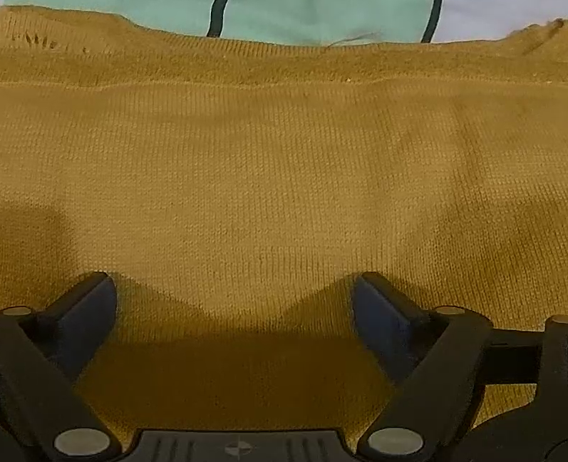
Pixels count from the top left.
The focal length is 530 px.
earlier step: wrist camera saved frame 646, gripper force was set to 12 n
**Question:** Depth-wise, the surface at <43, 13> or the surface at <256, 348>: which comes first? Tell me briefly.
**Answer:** The surface at <256, 348> is nearer the lens.

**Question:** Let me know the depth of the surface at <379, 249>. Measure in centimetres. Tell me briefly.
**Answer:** That's 14.6 centimeters.

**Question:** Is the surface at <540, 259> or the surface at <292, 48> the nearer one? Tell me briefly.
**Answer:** The surface at <540, 259> is nearer the lens.

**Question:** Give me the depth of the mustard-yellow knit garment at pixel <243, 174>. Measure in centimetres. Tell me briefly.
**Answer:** About 15.4 centimeters.

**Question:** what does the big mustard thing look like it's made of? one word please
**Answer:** fabric

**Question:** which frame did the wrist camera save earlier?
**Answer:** frame 646

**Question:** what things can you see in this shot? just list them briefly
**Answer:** mustard fabric, black gripper, pale green and white surface with dark lines

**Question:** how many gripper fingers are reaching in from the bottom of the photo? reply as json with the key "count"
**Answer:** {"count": 2}

